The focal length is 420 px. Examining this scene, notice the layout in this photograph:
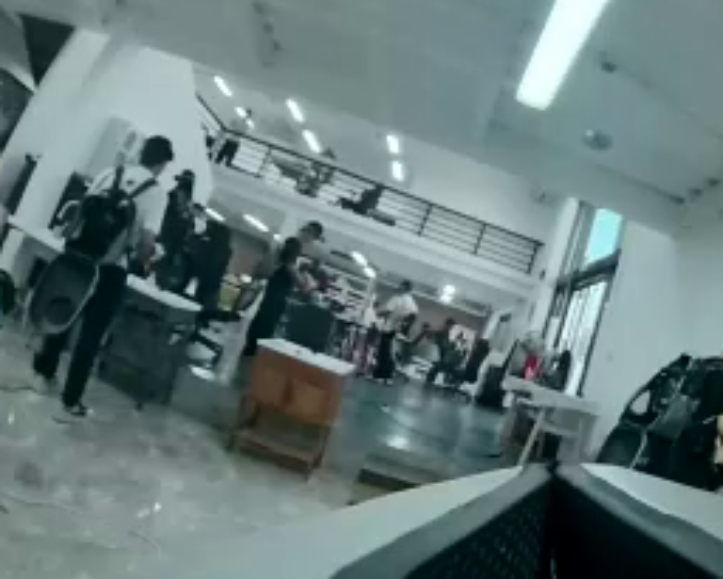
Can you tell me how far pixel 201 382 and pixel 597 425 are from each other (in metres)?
3.17

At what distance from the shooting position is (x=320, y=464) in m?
3.16

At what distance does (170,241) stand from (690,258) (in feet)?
14.61

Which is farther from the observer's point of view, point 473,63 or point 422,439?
point 422,439

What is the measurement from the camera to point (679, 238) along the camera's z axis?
2.88 m

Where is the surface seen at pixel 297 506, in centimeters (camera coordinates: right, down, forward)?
(-41.3, 120.9, 243.7)

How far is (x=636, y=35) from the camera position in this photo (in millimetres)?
1613

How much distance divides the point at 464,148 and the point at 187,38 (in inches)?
104.83

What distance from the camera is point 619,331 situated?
3.61m

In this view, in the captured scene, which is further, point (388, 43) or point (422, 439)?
point (422, 439)

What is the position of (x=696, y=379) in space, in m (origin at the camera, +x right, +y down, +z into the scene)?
(1.355, 0.424, 1.409)

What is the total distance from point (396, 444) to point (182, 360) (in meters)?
1.76

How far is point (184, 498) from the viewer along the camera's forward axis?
7.072 ft

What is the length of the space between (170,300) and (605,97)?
322.8 cm

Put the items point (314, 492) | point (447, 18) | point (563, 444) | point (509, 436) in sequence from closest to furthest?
1. point (447, 18)
2. point (314, 492)
3. point (563, 444)
4. point (509, 436)

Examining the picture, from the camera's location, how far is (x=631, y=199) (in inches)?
116.68

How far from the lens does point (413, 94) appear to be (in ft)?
10.64

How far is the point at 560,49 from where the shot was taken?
1591 millimetres

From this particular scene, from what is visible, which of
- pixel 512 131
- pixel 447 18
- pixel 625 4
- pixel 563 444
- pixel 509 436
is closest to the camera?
pixel 625 4

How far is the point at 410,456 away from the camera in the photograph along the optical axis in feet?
10.66

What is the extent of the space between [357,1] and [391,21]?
24.5 cm

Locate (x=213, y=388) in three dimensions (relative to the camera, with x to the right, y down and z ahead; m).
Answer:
(-1.123, 0.726, 3.378)
